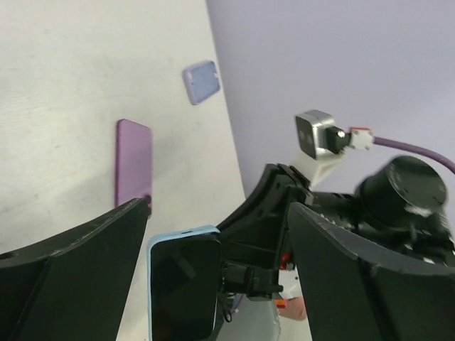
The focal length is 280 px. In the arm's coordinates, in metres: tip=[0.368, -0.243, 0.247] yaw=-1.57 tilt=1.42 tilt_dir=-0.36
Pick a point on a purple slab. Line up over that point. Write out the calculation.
Purple slab: pixel (133, 158)
Going straight down, the gripper lands: left of the picture
Offset right in the picture ≈ 0.163 m
Offset up in the picture ≈ 0.114 m
Picture right, in the arm's axes = (cos(yaw), sin(yaw)) = (cos(-1.57), sin(-1.57)) = (0.001, -1.000)
Picture up, in the arm's axes = (-sin(yaw), cos(yaw)) = (1.000, 0.001)
Move = offset right × picture right + offset up × picture up = 0.163 × (0.001, -1.000) + 0.114 × (1.000, 0.001) = (0.114, -0.163) m
Goal = tip + move = (0.368, -0.243) + (0.114, -0.163) = (0.482, -0.406) m
Distance to move = √(0.114² + (-0.163)²) = 0.199 m
Lined up to begin with (within 0.02 m)? 0.199 ≥ 0.02, so no
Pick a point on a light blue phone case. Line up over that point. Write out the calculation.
Light blue phone case: pixel (204, 230)
Going straight down, the gripper lands: left of the picture
Offset right in the picture ≈ 0.114 m
Offset up in the picture ≈ 0.000 m
Picture right, in the arm's axes = (cos(yaw), sin(yaw)) = (cos(-1.57), sin(-1.57)) = (0.001, -1.000)
Picture up, in the arm's axes = (-sin(yaw), cos(yaw)) = (1.000, 0.001)
Move = offset right × picture right + offset up × picture up = 0.114 × (0.001, -1.000) + 0.000 × (1.000, 0.001) = (0.000, -0.114) m
Goal = tip + move = (0.368, -0.243) + (0.000, -0.114) = (0.368, -0.357) m
Distance to move = √(0.000² + (-0.114)²) = 0.114 m
Lined up to begin with (within 0.02 m)? 0.114 ≥ 0.02, so no
